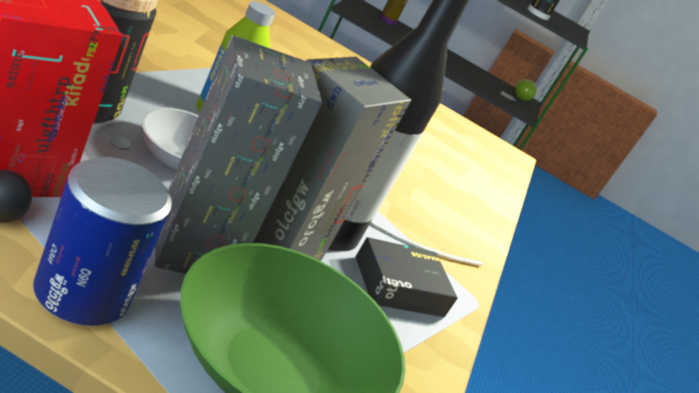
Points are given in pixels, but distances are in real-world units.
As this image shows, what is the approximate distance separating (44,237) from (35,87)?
123 millimetres

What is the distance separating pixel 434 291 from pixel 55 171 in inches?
14.57

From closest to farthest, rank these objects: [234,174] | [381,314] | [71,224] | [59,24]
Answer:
[71,224]
[59,24]
[234,174]
[381,314]

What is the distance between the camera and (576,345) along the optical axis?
2.702 m

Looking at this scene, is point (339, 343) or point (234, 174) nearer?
point (234, 174)

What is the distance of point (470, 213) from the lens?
105.1 cm

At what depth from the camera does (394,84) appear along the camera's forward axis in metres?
0.749

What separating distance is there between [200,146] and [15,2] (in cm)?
17.2

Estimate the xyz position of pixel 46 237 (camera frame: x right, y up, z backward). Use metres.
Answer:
(-0.248, -0.034, -0.671)

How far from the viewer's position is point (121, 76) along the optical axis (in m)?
0.809

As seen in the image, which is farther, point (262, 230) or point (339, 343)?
point (262, 230)

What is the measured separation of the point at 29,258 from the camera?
645mm

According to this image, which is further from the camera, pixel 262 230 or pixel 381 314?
pixel 262 230

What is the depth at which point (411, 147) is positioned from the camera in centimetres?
79.3

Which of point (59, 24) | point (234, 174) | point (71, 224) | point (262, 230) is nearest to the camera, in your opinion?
point (71, 224)

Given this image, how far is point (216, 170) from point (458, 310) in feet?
1.080

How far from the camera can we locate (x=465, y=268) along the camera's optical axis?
3.060 feet

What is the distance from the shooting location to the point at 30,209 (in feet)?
2.261

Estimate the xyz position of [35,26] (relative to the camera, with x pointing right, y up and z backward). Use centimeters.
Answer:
(-23.0, 12.5, -60.0)

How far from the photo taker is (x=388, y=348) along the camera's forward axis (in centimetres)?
68.3

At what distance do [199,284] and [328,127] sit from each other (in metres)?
0.168

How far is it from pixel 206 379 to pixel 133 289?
0.287ft

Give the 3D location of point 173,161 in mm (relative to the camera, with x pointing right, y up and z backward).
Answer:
(-172, 35, -801)
